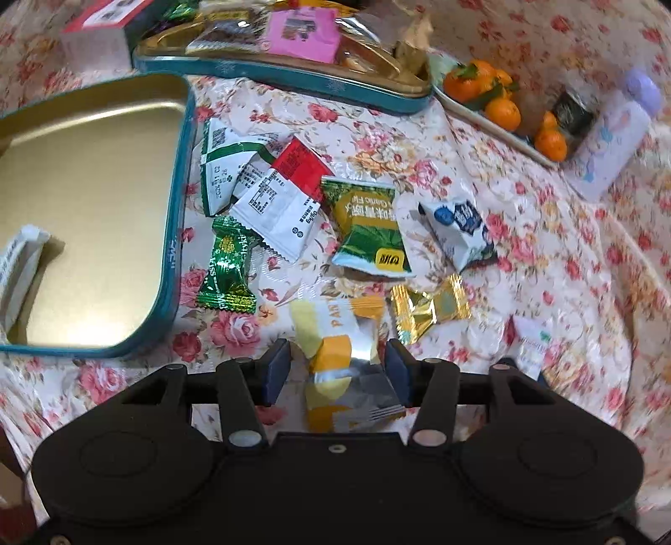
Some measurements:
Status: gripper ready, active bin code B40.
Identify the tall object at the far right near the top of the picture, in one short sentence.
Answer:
It is a white bottle with a lavender cap.
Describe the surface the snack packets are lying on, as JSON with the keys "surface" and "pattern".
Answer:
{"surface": "cloth or sheet cover", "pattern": "pink and red flowers on a pale background"}
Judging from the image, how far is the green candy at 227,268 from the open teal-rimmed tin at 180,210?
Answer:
45 mm.
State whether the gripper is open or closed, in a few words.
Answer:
The gripper is open.
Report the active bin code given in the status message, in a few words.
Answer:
Bin code B40
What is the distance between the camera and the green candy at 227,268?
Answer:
155 mm.
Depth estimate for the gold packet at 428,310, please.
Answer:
171 mm.
